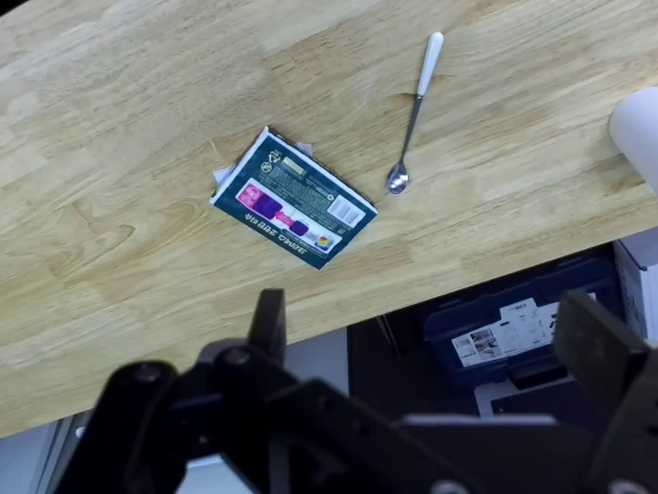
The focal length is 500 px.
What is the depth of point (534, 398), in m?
1.098
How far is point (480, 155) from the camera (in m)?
0.563
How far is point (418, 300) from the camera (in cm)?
69.1
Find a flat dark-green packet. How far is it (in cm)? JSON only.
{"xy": [293, 206], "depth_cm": 56.7}
